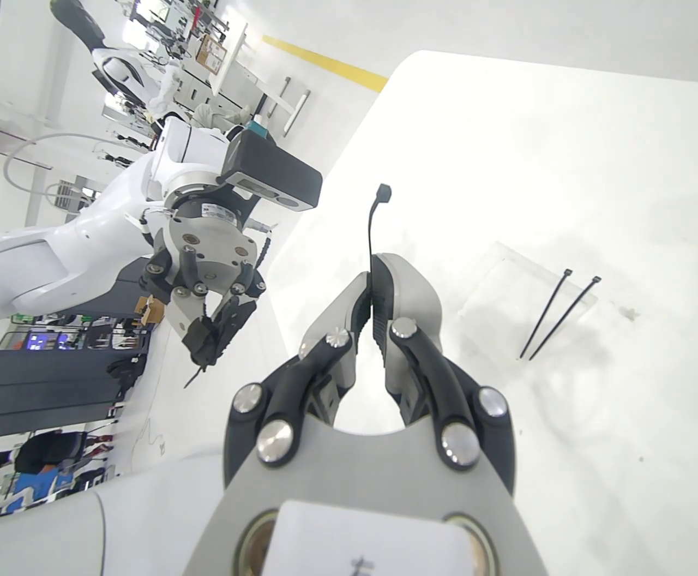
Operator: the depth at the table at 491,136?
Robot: about 31.4 centimetres
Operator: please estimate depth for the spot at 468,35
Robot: about 127.5 centimetres
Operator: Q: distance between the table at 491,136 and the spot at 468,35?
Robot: about 147.2 centimetres
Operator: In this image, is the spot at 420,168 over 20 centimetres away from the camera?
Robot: yes
